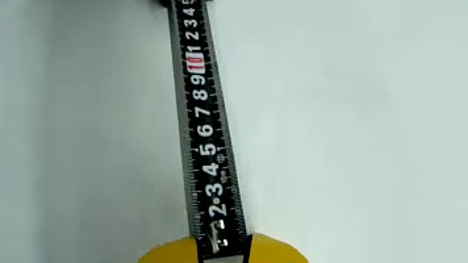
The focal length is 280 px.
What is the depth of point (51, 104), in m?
0.15
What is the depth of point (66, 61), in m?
0.17
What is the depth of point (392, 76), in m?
0.17
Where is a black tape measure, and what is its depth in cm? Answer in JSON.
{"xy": [213, 199], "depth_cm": 11.9}
